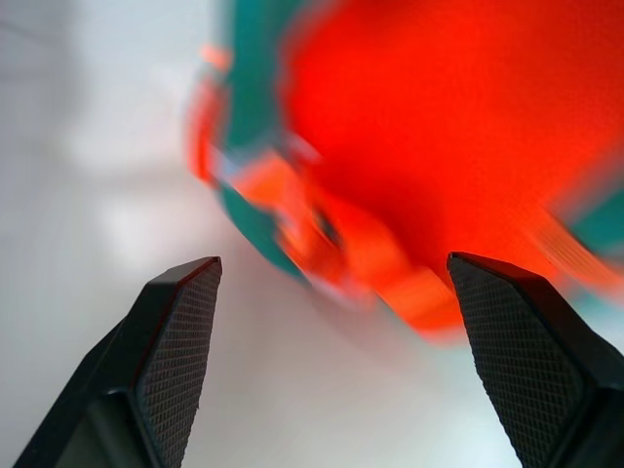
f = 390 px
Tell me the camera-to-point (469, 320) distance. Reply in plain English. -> Point (469, 320) has a depth from the camera of 9.5 centimetres.
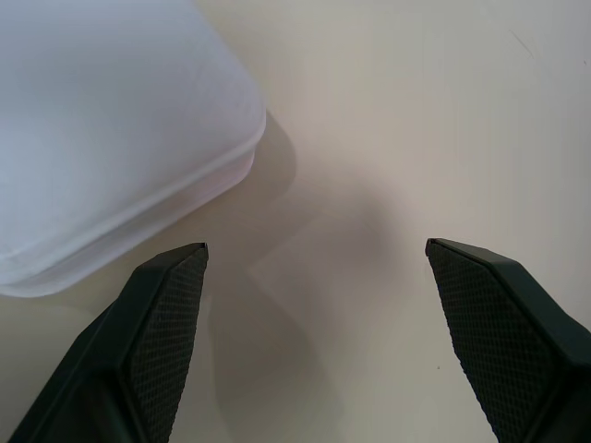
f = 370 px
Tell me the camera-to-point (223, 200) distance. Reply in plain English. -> Point (223, 200) has a depth from the camera of 11.7 centimetres.
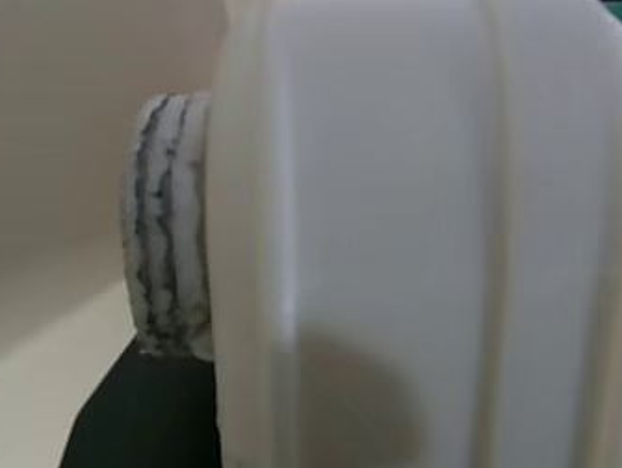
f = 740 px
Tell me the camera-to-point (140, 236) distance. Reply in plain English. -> Point (140, 236) has a depth from the camera of 6.1 centimetres.
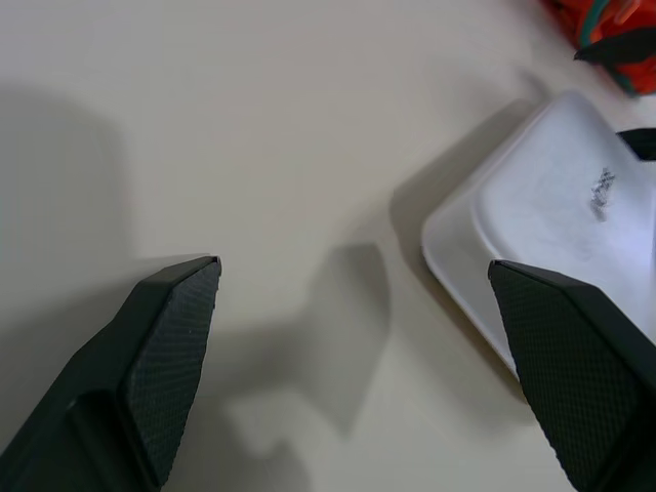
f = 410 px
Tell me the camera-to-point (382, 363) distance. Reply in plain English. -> Point (382, 363) has a depth from the camera of 12.3 centimetres.
